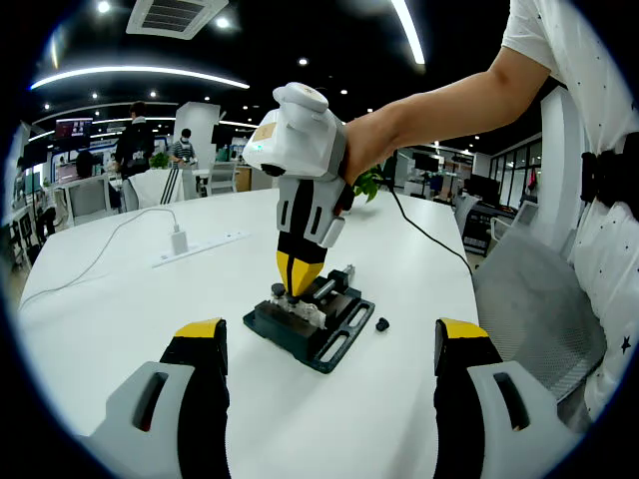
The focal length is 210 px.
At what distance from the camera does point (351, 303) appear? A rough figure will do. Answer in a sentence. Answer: Measured from the camera, point (351, 303) is 29 cm away.
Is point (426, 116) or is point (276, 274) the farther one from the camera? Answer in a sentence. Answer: Out of point (426, 116) and point (276, 274), the one further from the camera is point (276, 274).
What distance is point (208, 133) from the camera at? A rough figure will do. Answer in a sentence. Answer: Measured from the camera, point (208, 133) is 470 cm away.
